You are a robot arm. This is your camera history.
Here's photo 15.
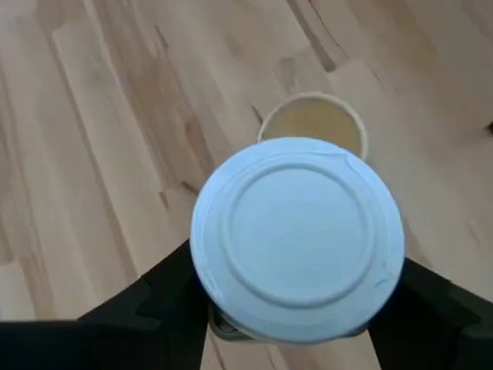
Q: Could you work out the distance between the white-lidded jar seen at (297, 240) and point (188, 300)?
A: 2.5 cm
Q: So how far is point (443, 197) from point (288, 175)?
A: 24.2 cm
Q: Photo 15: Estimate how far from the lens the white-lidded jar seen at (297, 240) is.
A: 6.9 cm
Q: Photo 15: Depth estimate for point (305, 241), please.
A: 6.9 cm
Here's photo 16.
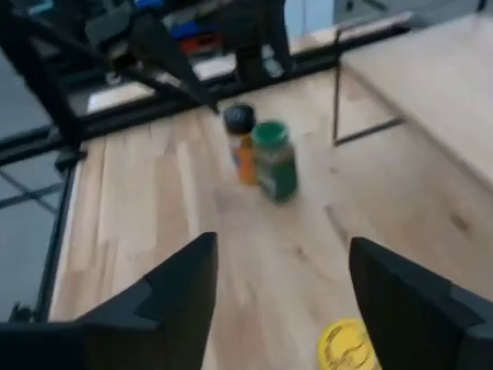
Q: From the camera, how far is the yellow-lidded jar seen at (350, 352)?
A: 23.2 cm
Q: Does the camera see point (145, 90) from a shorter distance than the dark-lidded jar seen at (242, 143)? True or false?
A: false
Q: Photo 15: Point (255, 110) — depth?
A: 31.1 cm
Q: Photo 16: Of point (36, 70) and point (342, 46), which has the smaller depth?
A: point (36, 70)
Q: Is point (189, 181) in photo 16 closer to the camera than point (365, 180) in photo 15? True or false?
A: false
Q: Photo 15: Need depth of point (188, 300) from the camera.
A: 7.1 cm
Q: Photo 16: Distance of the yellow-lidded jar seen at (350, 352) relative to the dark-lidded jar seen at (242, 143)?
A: 29.5 cm
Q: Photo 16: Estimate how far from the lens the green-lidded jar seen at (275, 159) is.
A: 42.7 cm
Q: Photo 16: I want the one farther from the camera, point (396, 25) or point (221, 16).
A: point (396, 25)
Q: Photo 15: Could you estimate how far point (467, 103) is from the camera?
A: 27.8 cm
